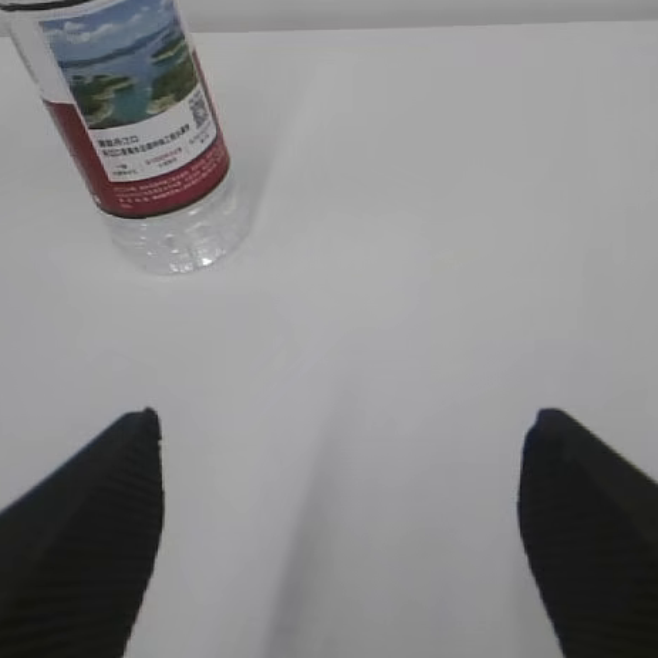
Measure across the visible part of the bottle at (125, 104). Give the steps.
Actual span ≈ 5.9 cm
Endpoints: (63, 136), (199, 67)
Span in pixels = sqrt((199 - 63)^2 + (136 - 67)^2) = 153 px
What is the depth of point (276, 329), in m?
0.284
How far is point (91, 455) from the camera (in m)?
0.097
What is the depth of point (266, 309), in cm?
29.3
